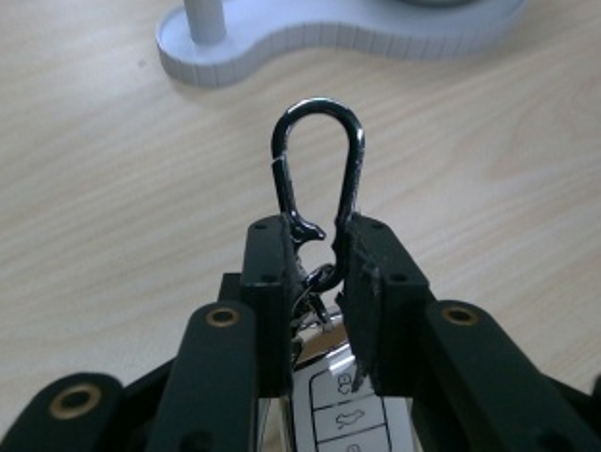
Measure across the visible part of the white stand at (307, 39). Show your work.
Real span: about 20.2 cm
Opposite edges: (156, 39), (496, 39)
Span in pixels = 496 - 156 = 340 px
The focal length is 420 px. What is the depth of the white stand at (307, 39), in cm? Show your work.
Distance = focal length * real span / span in pixels = 420 * 20.2 / 340 = 25.0 cm
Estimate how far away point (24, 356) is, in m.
0.163
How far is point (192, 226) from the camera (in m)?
0.192
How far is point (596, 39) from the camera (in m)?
0.262
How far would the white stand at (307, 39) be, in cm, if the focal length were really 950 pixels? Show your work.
Distance = focal length * real span / span in pixels = 950 * 20.2 / 340 = 56.4 cm
